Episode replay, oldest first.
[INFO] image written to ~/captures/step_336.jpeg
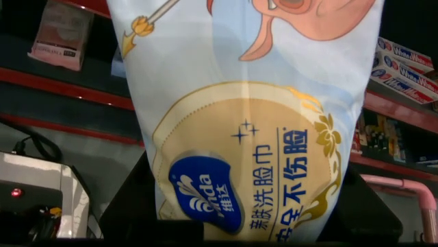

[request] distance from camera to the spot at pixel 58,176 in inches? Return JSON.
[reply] {"value_in": 34.2}
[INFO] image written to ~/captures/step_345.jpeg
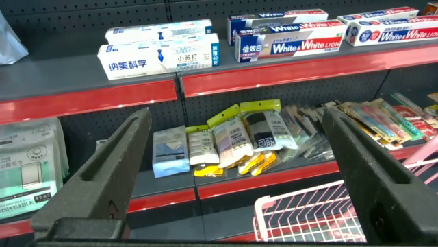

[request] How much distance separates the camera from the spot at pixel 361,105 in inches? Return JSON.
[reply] {"value_in": 36.9}
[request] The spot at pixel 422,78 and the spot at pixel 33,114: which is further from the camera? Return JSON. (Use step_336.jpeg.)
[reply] {"value": "spot at pixel 33,114"}
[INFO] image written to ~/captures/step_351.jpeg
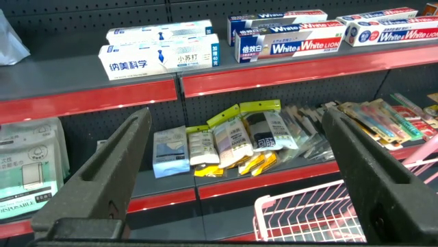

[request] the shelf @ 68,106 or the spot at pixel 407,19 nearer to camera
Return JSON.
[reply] {"value": "shelf @ 68,106"}
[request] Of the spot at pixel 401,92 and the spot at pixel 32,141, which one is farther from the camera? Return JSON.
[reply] {"value": "spot at pixel 401,92"}
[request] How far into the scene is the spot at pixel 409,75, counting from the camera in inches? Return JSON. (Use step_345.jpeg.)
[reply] {"value_in": 37.9}
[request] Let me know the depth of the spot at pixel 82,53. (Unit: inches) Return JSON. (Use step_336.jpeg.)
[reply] {"value_in": 25.1}
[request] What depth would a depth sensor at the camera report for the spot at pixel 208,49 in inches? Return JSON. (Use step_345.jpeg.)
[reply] {"value_in": 16.3}
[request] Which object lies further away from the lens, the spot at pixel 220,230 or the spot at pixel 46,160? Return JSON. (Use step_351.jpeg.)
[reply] {"value": "spot at pixel 220,230"}
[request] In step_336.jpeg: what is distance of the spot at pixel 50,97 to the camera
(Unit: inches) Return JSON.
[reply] {"value_in": 36.0}
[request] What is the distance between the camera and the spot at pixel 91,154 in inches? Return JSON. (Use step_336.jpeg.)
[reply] {"value_in": 42.0}
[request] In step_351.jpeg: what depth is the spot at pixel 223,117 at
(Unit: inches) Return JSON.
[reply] {"value_in": 33.1}
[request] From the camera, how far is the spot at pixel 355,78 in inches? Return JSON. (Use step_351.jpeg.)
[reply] {"value_in": 35.9}
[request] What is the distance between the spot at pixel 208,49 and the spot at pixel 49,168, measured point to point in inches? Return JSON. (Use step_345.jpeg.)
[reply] {"value_in": 25.0}
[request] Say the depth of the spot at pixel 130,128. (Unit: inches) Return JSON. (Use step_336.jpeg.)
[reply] {"value_in": 40.0}
